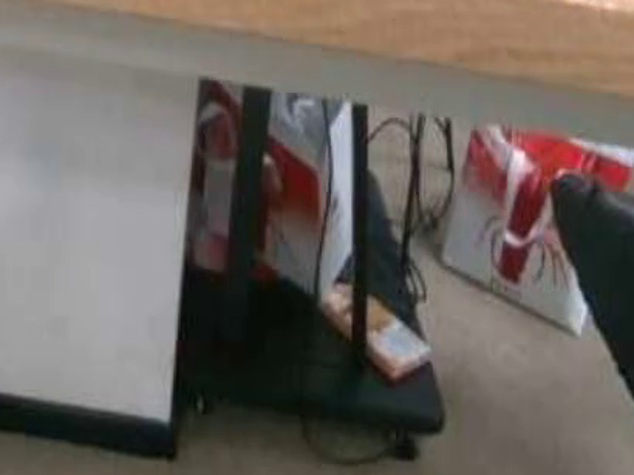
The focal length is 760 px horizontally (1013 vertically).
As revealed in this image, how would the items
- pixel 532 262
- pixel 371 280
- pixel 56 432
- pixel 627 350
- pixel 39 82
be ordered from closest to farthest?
1. pixel 627 350
2. pixel 39 82
3. pixel 56 432
4. pixel 371 280
5. pixel 532 262

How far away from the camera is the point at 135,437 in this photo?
109.0 cm

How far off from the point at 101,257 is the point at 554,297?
985mm

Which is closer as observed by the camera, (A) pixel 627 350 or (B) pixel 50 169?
(A) pixel 627 350

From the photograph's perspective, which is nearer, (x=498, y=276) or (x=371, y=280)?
(x=371, y=280)

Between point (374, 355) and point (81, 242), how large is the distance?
0.50 meters

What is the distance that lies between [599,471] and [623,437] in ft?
0.37

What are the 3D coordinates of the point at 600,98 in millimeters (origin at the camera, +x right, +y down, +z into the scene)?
(85, -32, 247)

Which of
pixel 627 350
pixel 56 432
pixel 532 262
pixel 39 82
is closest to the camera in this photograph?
pixel 627 350

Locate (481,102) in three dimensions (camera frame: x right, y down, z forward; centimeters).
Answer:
(5.1, -3.2, 25.0)

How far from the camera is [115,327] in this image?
3.370 ft

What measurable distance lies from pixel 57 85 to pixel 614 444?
1.03 metres

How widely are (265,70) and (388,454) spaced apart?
1.05 meters

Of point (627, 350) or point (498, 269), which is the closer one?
point (627, 350)

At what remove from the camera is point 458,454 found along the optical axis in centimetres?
128.1

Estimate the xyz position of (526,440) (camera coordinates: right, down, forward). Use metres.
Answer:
(0.338, 0.248, 1.348)

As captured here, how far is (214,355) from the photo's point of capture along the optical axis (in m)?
1.18

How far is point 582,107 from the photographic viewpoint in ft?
0.82

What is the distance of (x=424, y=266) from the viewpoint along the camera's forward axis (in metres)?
1.69

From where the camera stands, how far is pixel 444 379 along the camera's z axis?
1419 millimetres

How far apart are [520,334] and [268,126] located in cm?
68.6

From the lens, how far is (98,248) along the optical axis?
978 millimetres

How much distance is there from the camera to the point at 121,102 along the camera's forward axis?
35.73 inches
